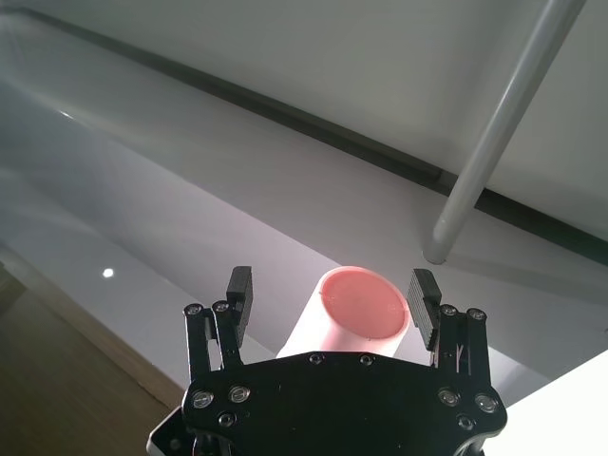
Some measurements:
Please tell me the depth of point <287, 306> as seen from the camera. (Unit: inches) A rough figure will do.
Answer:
approximately 36 inches
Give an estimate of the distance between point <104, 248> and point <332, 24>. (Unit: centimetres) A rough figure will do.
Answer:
approximately 109 centimetres
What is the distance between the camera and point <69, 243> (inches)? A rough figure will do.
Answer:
approximately 54 inches
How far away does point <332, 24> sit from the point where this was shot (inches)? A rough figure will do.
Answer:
approximately 33 inches
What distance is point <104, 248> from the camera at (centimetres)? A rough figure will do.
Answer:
approximately 136 centimetres
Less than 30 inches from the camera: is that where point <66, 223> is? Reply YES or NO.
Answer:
NO
